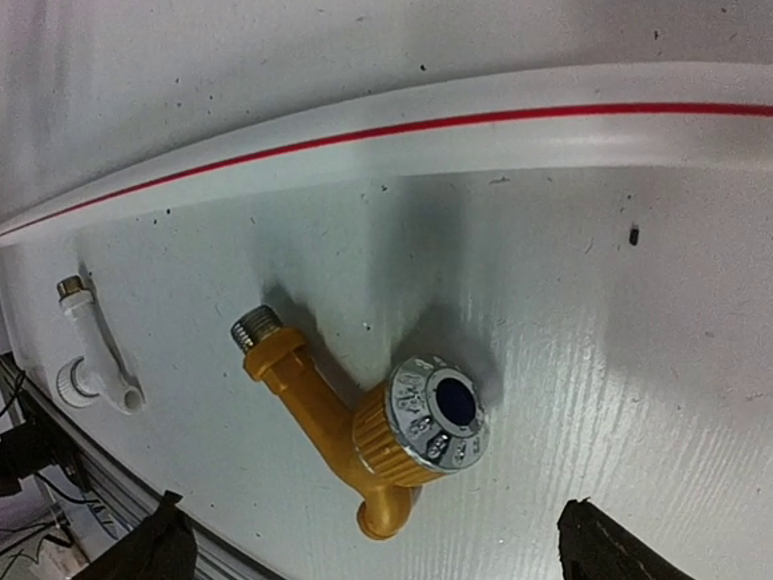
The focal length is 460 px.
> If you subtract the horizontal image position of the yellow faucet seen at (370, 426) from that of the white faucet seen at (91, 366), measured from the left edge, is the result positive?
no
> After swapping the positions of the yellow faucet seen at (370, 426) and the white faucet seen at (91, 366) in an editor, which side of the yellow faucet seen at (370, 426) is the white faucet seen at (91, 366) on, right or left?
right
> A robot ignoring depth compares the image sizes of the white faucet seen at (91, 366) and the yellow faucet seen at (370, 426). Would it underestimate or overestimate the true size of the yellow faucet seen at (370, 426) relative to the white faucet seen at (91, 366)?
overestimate
